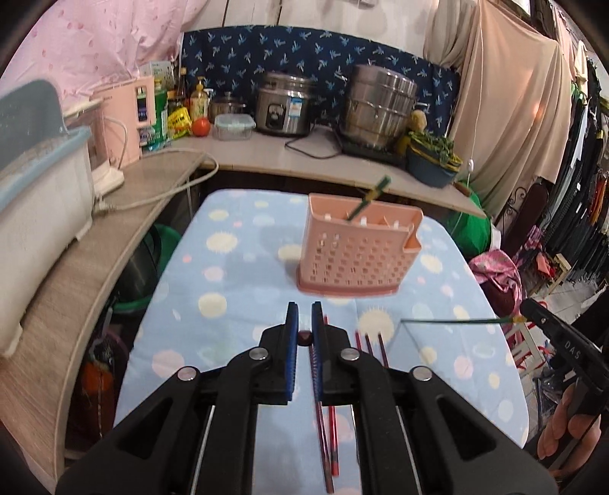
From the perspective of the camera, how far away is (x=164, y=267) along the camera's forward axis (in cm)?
62.5

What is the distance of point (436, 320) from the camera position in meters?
0.355

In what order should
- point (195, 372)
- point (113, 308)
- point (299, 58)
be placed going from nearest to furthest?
point (195, 372) → point (113, 308) → point (299, 58)

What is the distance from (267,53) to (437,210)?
3.464 ft

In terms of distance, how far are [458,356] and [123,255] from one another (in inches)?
22.39

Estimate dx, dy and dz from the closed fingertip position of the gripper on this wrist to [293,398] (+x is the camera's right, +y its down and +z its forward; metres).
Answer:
(-0.014, 0.153, 0.116)

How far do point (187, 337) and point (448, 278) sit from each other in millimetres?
517

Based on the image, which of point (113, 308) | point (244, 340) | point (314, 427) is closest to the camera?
point (314, 427)

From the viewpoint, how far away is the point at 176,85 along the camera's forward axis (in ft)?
2.729

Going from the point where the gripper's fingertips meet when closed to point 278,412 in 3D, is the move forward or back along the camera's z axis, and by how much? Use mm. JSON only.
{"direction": "forward", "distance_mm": 99}

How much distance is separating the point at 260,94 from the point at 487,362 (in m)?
1.062

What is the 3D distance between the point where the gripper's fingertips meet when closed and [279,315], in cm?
22.0

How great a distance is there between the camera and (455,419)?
0.134 feet

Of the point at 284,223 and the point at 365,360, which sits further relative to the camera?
the point at 284,223

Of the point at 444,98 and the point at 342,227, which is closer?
the point at 342,227

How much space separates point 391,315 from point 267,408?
243 mm

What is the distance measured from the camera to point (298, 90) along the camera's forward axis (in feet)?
2.428

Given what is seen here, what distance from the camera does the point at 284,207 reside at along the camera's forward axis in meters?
0.553

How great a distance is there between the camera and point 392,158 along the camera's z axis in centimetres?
82.3

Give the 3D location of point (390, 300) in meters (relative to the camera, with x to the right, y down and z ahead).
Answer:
(0.151, 0.093, 0.385)

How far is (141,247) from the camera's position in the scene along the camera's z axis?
504 mm

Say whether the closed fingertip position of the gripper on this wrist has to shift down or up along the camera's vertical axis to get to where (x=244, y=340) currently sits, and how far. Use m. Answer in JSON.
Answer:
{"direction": "down", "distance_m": 0.094}

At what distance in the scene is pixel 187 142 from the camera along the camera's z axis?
71.7cm

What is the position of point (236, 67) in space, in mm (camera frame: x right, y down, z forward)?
(-332, -873, 857)

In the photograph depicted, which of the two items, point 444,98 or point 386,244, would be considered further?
point 444,98

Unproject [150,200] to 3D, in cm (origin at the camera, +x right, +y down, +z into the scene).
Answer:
(-29.9, -9.0, 37.8)

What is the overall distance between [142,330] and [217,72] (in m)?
1.174
